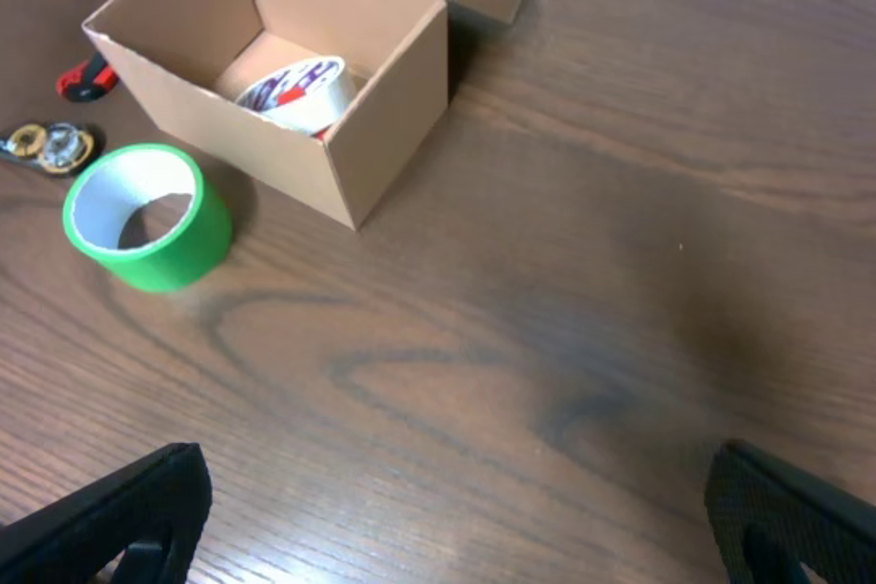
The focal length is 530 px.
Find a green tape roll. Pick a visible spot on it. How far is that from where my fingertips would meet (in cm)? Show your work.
Where the fingertips would meet: at (453, 482), depth: about 9.5 cm
Green tape roll: at (143, 172), depth: about 36.7 cm
Ahead = object depth - fingertip depth = 36.7 - 9.5 = 27.2 cm
Right of the fingertips: about -21.8 cm
Down from the fingertips: about -11.7 cm
Distance = sqrt(ahead^2 + right^2 + down^2) = sqrt(27.2^2 + (-21.8)^2 + (-11.7)^2) = 36.8 cm
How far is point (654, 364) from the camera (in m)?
0.340
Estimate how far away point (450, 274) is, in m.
0.366
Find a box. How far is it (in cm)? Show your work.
Location: (190, 49)
Edges: (148, 114), (440, 114)
Size in the image = 440 - 148 = 292 px
Physical size: about 22.0 cm
Distance from the camera = focal length * physical size / size in the image = 530 * 22.0 / 292 = 39.9 cm
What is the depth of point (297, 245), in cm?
37.6
